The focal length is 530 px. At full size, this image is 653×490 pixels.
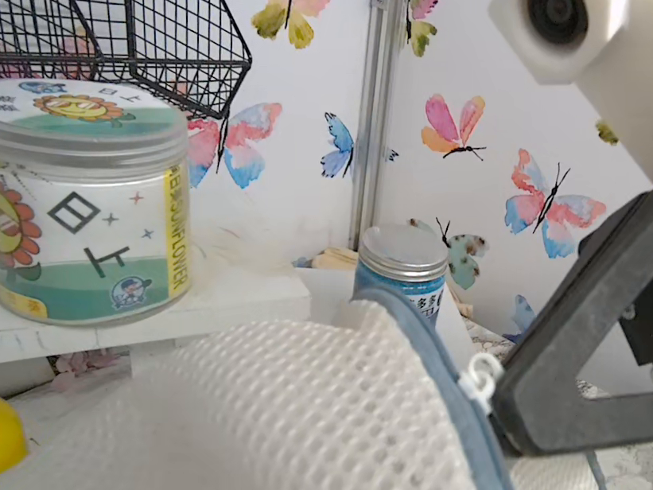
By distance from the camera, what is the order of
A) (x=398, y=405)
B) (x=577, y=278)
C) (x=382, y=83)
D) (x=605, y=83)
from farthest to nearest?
(x=382, y=83)
(x=605, y=83)
(x=577, y=278)
(x=398, y=405)

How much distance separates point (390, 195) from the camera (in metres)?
0.878

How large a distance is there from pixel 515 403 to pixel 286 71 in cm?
69.3

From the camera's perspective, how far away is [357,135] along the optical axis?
85.3 centimetres

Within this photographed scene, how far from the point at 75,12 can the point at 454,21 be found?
0.438 metres

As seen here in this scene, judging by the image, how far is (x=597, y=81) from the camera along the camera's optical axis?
13.5 centimetres

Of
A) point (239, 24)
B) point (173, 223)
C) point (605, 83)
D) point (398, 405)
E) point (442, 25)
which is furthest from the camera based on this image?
point (442, 25)

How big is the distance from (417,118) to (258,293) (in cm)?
53.9

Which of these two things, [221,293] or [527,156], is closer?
[221,293]

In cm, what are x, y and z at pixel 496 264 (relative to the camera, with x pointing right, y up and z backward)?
(24.8, -2.5, -76.4)

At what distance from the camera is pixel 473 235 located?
30.80 inches

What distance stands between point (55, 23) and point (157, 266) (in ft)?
1.012

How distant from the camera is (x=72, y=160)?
269 mm

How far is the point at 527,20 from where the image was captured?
13.5cm

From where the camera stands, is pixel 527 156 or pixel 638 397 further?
pixel 527 156

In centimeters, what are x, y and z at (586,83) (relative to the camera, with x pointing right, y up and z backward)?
(7.1, 4.3, -13.8)

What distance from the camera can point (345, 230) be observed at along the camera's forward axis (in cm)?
91.2

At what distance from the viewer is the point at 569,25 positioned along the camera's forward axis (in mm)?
126

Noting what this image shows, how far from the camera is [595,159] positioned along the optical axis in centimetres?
62.6

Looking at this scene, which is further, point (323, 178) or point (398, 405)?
point (323, 178)

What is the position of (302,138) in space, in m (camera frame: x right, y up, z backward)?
(-0.022, 0.133, -0.790)

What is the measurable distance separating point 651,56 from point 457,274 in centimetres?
71.3

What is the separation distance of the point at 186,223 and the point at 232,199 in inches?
17.34
